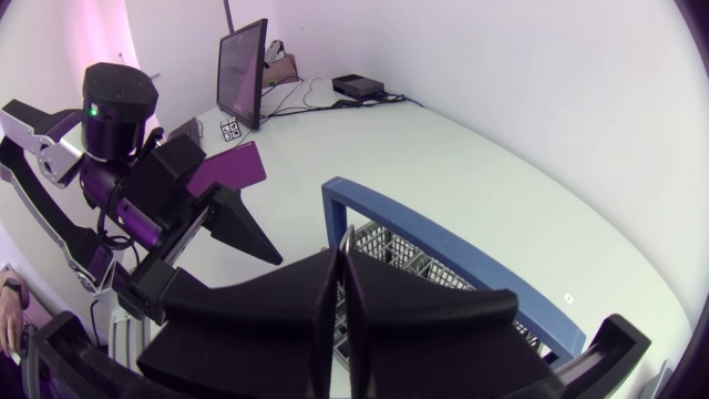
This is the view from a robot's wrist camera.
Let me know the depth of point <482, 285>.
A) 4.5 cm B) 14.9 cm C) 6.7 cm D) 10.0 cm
D

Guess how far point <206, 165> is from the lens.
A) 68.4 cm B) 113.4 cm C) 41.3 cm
A

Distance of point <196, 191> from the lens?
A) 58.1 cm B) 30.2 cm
A

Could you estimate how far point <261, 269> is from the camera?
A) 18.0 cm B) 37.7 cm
B

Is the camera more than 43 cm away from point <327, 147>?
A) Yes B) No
A

